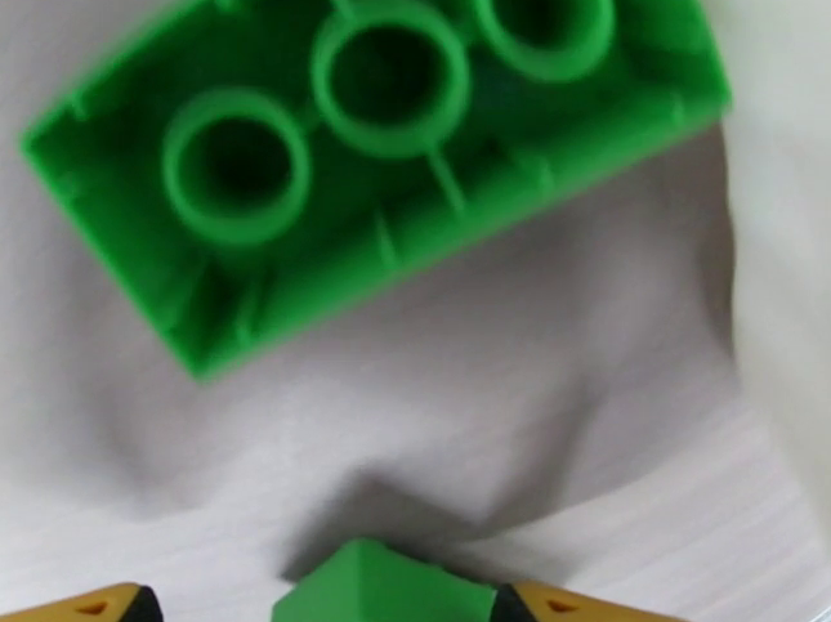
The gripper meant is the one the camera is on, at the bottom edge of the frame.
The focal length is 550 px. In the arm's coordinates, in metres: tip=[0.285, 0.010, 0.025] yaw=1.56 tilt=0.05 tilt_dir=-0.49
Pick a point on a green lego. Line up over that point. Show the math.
Green lego: at (338, 116)
Where the gripper would land: (347, 617)
Offset right in the picture ≈ -0.001 m
Offset up in the picture ≈ 0.083 m
Picture right, in the arm's axes = (cos(yaw), sin(yaw)) = (cos(1.56), sin(1.56)) = (0.011, 1.000)
Picture up, in the arm's axes = (-sin(yaw), cos(yaw)) = (-1.000, 0.011)
Move = offset right × picture right + offset up × picture up = -0.001 × (0.011, 1.000) + 0.083 × (-1.000, 0.011) = (-0.083, 0.000) m
Target = tip + move = (0.285, 0.010) + (-0.083, 0.000) = (0.202, 0.010) m
Length of the move = √((-0.083)² + 0.000²) = 0.083 m
Lined up to begin with (within 0.02 m)? 0.083 ≥ 0.02, so no
